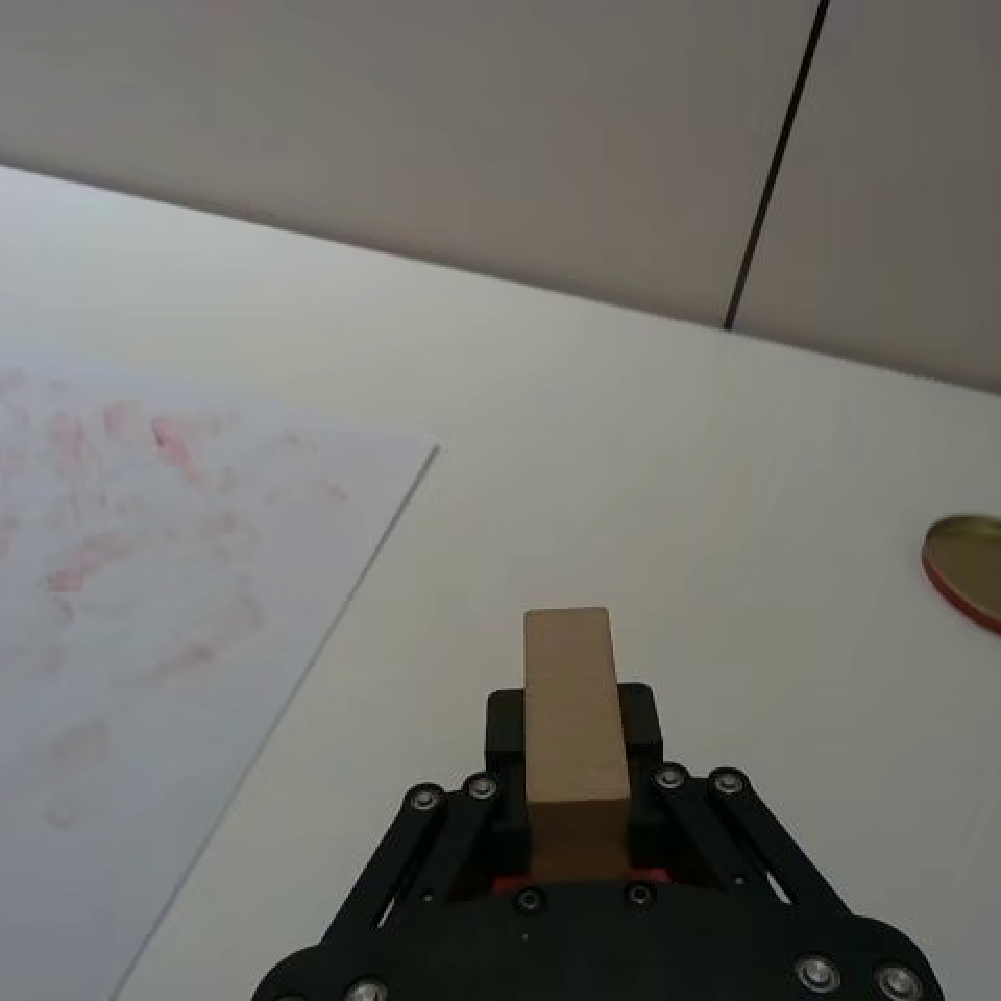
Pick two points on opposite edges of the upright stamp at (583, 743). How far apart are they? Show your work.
True size ≈ 1.8 cm
Edges: (525, 746), (625, 742)
Size in the image = √((625 − 525)² + (746 − 742)²) = 100 px
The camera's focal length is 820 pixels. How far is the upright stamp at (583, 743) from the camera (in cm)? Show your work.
Depth = focal length × true size ÷ size in the image = 820 × 1.8 ÷ 100 = 14.8 cm
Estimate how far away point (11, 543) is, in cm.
23.6
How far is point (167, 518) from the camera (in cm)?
25.5
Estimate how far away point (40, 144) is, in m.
0.465
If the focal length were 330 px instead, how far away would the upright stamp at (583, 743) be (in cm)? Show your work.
Depth = focal length × true size ÷ size in the image = 330 × 1.8 ÷ 100 = 5.9 cm
